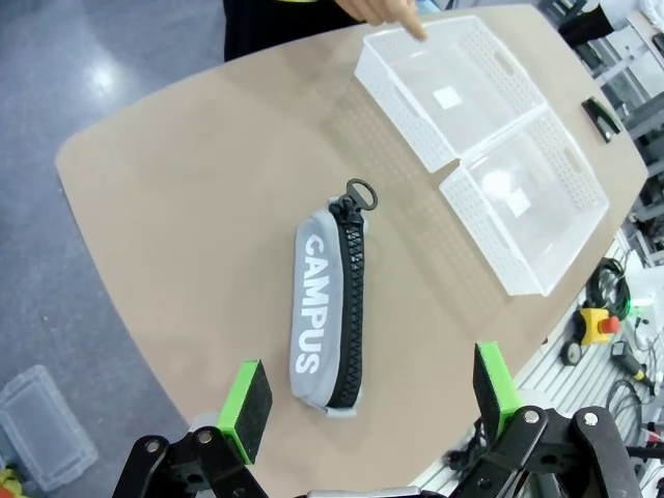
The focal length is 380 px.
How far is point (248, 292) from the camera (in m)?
0.41
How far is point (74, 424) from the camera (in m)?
0.99
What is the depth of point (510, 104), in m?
0.61
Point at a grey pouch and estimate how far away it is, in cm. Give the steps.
Pixel: (328, 291)
Edge pixels: (319, 408), (338, 197)
Apparent span = √((338 - 319)² + (408 - 197)²) = 212 px
Actual span ≈ 21.0 cm
Distance from the camera = focal length · actual span / apparent span = 380 · 21.0 / 212 = 37.6 cm
